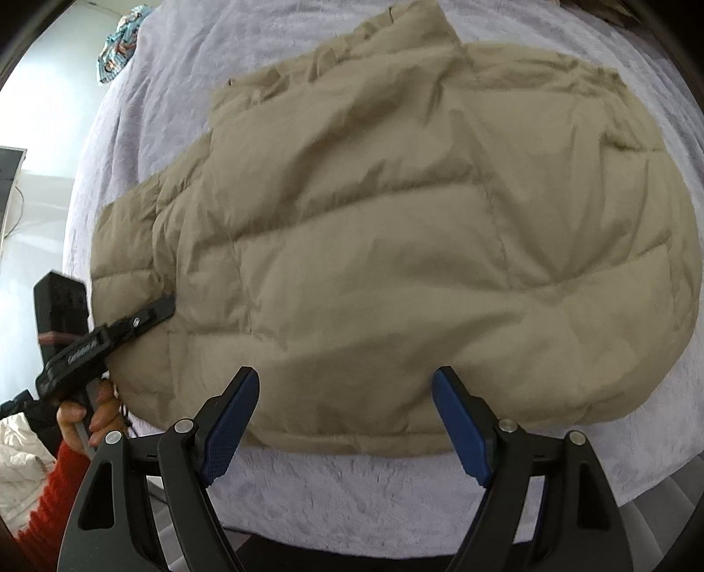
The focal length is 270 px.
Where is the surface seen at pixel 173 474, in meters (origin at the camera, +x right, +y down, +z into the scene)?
(-0.044, 0.045, 0.048)

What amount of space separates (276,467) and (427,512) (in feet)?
0.391

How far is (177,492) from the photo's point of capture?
4.3 centimetres

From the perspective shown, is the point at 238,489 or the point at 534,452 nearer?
the point at 534,452

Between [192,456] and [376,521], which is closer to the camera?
[192,456]

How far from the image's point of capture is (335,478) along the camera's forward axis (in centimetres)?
16.1

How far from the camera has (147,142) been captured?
32.3 centimetres

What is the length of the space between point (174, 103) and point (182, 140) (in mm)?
121

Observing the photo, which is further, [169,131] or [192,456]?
[169,131]

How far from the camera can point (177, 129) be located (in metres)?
0.295

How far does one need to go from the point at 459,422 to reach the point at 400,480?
10.1 cm

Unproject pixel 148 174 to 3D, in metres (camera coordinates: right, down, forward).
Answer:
(-0.311, -0.199, 0.310)

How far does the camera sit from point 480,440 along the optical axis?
6.3 cm

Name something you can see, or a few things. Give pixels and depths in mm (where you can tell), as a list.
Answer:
- patterned cloth (117, 49)
- lilac plush bedspread (395, 479): 146 mm
- tan quilted puffer jacket (395, 246)

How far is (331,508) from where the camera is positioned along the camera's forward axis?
0.536ft

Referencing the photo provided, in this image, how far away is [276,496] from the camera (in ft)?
0.594

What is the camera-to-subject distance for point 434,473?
138mm

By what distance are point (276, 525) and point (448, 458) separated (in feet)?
0.572
